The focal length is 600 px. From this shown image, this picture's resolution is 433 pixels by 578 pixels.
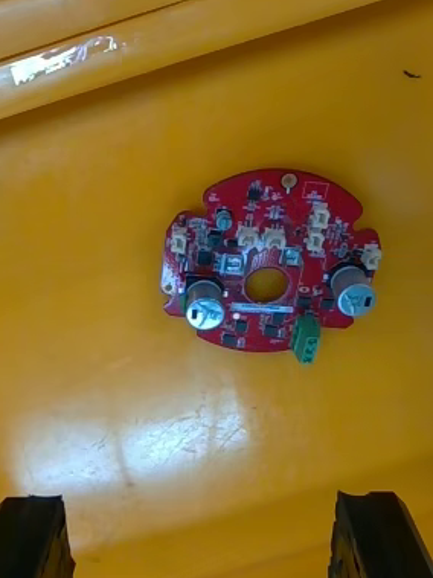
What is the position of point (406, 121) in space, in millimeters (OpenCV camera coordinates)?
(79, -70, 244)

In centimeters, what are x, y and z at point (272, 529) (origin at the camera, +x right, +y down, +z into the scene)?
(3.0, 12.8, 33.3)

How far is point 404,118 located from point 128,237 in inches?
4.95

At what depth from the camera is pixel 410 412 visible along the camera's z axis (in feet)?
1.01

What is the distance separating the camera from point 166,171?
24.4 cm

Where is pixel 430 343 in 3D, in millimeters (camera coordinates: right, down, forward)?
(102, 26, 292)

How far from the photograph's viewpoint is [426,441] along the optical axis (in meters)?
0.32

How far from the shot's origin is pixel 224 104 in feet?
0.77

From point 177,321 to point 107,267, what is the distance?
40mm

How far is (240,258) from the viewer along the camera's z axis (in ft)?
0.82

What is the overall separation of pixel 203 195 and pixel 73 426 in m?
0.13

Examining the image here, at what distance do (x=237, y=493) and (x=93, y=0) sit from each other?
0.820ft

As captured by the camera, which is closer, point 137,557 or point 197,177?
point 197,177

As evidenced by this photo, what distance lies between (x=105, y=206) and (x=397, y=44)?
0.14 m

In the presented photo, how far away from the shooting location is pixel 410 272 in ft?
0.90

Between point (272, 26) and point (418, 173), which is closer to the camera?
point (272, 26)

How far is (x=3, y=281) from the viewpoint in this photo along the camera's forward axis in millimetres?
259

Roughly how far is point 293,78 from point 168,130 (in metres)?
0.05

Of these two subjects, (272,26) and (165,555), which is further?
(165,555)

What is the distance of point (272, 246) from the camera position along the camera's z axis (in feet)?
0.81

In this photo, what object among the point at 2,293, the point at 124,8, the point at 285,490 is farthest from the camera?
the point at 285,490

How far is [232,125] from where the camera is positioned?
0.24m

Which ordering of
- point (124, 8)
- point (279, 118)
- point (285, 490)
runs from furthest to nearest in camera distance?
point (285, 490), point (279, 118), point (124, 8)
